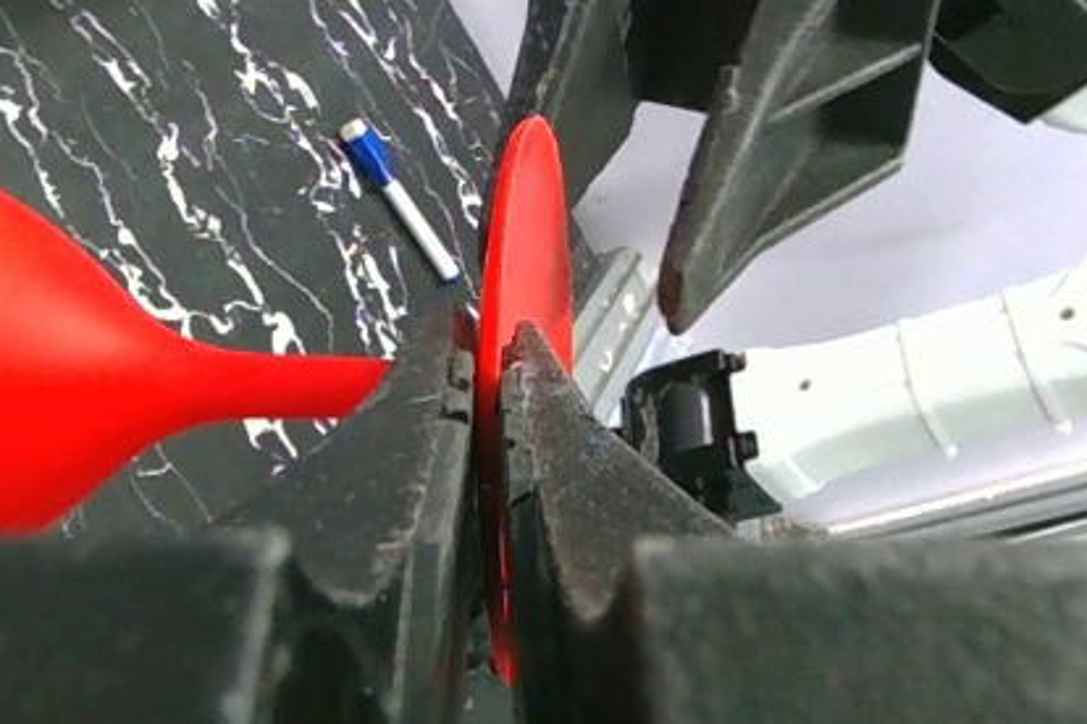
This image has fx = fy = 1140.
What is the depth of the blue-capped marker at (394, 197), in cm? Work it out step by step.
True span: about 10.8 cm
Edges: (349, 121), (445, 281)
Span in the image = sqrt((445 - 349)^2 + (281 - 121)^2) = 187 px
Depth = focal length * true span / span in the image = 1140 * 10.8 / 187 = 65.8 cm
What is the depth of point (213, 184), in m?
0.53
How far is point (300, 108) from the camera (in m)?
0.61
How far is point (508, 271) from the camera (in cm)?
13.7
